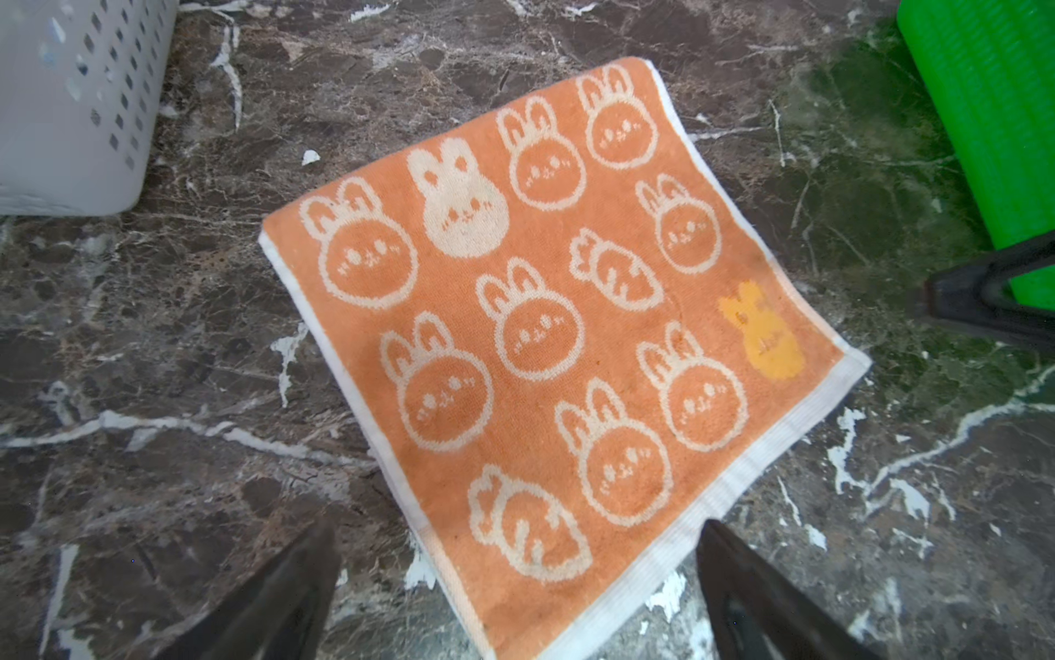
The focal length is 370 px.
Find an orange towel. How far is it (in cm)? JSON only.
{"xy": [580, 353], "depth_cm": 20.5}
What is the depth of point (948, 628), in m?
0.203
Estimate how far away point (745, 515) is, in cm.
20.2
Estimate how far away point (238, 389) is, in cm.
18.1
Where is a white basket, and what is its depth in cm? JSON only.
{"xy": [82, 51], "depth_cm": 14.4}
